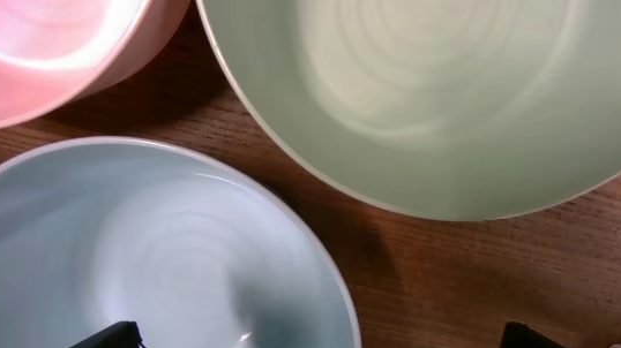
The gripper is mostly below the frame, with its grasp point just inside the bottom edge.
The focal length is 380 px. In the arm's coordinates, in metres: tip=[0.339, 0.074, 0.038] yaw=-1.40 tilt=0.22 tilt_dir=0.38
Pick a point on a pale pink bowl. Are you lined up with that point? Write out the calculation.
Pale pink bowl: pixel (42, 51)
Spot straight below the gripper: (321, 302)
Error right in the picture ≈ -0.098 m
Error up in the picture ≈ 0.076 m
Picture right, in the arm's axes = (cos(yaw), sin(yaw)) = (cos(-1.40), sin(-1.40)) = (0.170, -0.985)
Picture up, in the arm's axes = (-sin(yaw), cos(yaw)) = (0.985, 0.170)
Move = error right * picture right + error up * picture up = -0.098 * (0.170, -0.985) + 0.076 * (0.985, 0.170) = (0.058, 0.109) m
Target = tip + move = (0.339, 0.074) + (0.058, 0.109) = (0.397, 0.183) m
Length of the move = sqrt(0.058^2 + 0.109^2) = 0.123 m
Lined up (within 0.02 m)? 0.123 >= 0.02, so no
